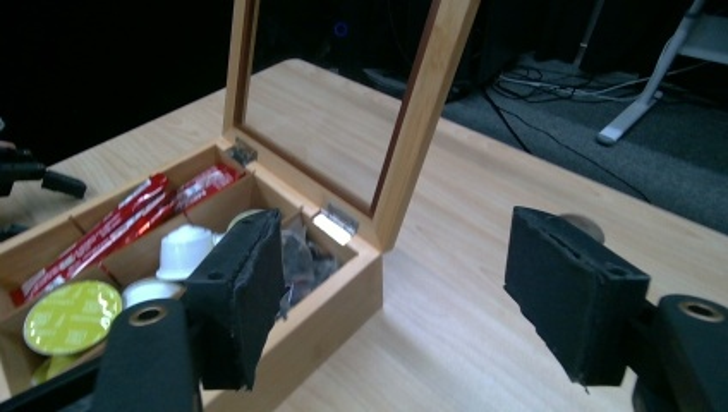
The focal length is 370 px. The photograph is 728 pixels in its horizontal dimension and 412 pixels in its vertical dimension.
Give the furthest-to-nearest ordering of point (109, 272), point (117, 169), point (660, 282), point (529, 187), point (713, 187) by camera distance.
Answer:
point (713, 187) → point (117, 169) → point (529, 187) → point (660, 282) → point (109, 272)

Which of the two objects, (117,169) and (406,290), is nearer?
(406,290)

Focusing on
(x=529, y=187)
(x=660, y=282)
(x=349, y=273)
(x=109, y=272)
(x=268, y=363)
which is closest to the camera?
(x=268, y=363)

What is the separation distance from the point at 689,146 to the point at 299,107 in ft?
5.742

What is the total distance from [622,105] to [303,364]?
1.958m

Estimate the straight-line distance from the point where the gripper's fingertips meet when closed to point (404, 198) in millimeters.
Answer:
146

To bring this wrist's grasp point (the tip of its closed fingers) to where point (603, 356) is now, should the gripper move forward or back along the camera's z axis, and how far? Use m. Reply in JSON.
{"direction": "back", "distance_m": 0.044}

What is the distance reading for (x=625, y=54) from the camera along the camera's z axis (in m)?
1.795

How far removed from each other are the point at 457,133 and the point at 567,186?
15.0 cm

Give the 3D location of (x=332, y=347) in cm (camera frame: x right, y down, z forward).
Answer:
(-2.4, 11.0, 28.9)

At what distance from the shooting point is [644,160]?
4.639 ft

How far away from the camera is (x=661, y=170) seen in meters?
1.370

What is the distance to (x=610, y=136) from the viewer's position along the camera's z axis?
1.476 metres

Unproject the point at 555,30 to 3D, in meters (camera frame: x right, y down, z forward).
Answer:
(0.991, -0.907, 1.912)

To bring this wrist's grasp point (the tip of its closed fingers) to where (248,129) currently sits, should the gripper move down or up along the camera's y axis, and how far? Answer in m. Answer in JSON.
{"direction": "up", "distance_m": 0.081}

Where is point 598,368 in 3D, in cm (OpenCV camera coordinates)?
(4.4, 3.0, 6.9)

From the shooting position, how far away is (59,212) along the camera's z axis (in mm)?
425

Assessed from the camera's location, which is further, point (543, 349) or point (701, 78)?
point (701, 78)

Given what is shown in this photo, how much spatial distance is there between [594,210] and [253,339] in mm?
412

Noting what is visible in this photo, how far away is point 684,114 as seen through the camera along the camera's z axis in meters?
1.611

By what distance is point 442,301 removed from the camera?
1.061ft

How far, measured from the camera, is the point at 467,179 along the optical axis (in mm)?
432

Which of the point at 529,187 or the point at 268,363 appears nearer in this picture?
the point at 268,363

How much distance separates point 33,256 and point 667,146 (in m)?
1.896

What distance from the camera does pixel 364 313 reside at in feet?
0.995

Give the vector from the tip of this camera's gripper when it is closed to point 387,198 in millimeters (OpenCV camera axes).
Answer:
(8, -12, 149)

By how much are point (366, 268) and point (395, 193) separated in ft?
0.189
